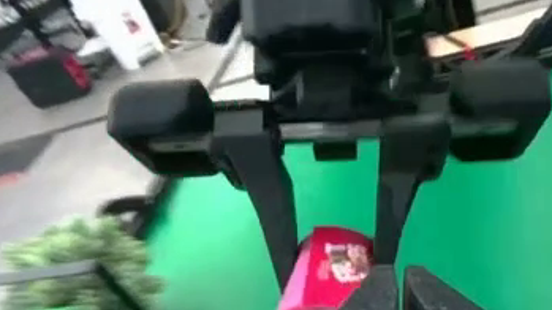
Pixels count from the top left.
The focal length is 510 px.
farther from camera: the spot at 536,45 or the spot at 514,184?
the spot at 536,45
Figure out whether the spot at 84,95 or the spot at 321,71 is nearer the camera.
the spot at 321,71
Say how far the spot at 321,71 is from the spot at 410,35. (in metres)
0.457 m
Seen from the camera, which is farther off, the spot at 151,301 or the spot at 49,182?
the spot at 49,182
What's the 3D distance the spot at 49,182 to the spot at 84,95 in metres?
1.222 m
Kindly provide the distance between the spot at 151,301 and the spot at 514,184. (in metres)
0.377 m
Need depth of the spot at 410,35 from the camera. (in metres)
0.637 m
